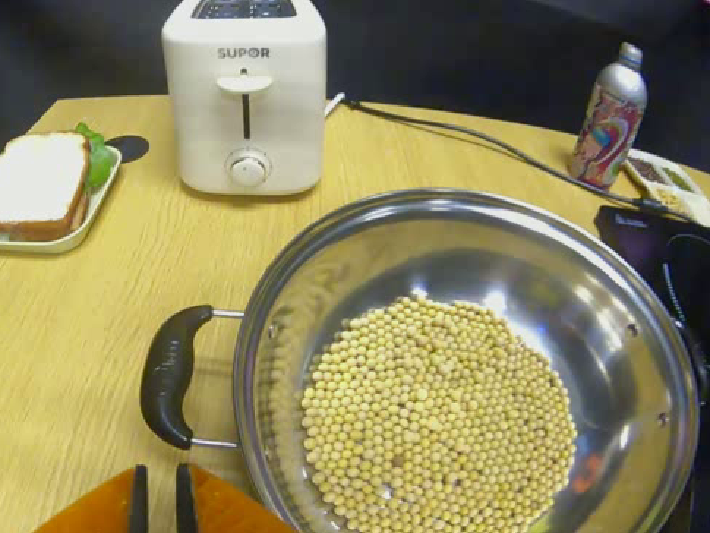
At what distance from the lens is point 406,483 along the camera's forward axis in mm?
223

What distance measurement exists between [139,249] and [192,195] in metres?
0.077

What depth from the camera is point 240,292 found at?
297 mm

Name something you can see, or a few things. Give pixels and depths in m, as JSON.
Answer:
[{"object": "bean-filled pot", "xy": [464, 401], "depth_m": 0.264}]

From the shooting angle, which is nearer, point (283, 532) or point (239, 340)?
point (283, 532)

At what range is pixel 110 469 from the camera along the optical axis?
0.629 feet

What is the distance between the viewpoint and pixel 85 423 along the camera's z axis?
0.206 metres

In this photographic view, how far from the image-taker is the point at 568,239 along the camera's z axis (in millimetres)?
289

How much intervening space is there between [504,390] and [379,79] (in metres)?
0.467

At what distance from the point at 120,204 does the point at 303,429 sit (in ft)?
0.814

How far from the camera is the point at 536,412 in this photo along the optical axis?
0.267 m

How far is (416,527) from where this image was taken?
206 millimetres

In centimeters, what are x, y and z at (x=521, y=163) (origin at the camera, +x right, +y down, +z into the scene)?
(19.2, -12.3, 48.6)

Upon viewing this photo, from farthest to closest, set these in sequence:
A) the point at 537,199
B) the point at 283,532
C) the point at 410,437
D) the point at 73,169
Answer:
the point at 537,199, the point at 73,169, the point at 410,437, the point at 283,532

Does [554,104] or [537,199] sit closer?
[537,199]

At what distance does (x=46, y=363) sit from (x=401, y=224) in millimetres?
233

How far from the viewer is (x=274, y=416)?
20.6cm

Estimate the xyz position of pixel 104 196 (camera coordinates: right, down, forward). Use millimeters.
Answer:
(-196, -66, 331)
